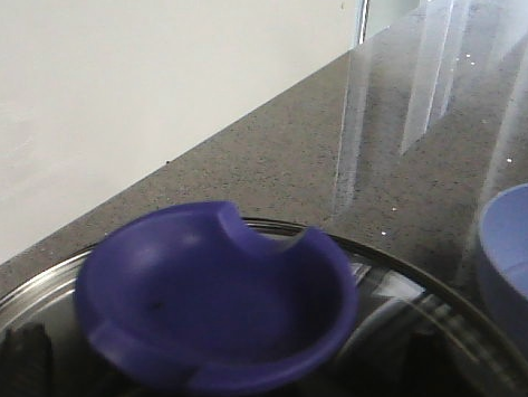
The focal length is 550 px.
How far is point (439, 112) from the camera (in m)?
0.604
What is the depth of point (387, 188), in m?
0.491
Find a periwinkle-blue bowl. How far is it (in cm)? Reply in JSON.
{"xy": [203, 306], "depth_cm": 14.2}
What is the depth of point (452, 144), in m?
0.549
